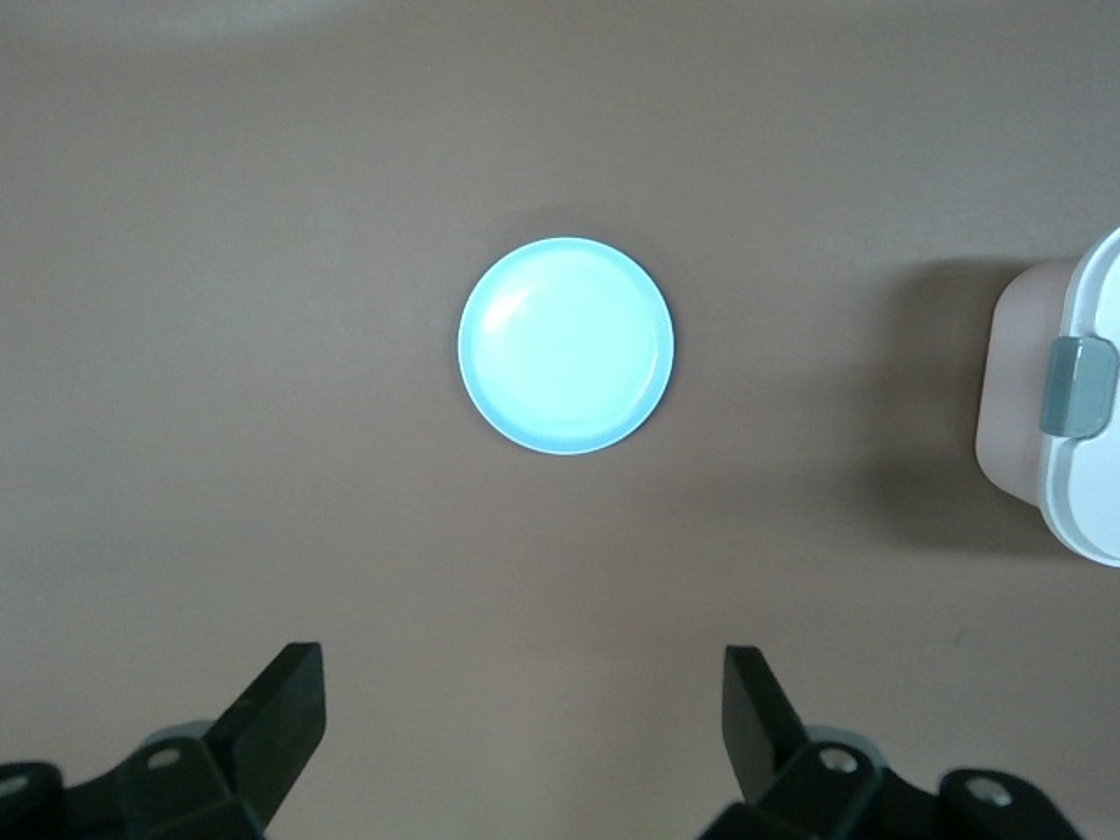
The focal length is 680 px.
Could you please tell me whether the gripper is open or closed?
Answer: The gripper is open, with its two fingers spread well apart.
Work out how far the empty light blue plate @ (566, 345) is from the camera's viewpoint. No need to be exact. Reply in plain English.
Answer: The camera depth at the empty light blue plate @ (566, 345) is 23 inches.
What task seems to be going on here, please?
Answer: Possibly picking up or moving tableware
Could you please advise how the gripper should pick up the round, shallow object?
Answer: Grasp it gently by the rim and keep it level while lifting.
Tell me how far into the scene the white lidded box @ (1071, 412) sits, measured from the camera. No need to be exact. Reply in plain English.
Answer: The distance between the camera and the white lidded box @ (1071, 412) comes out to 17 inches.
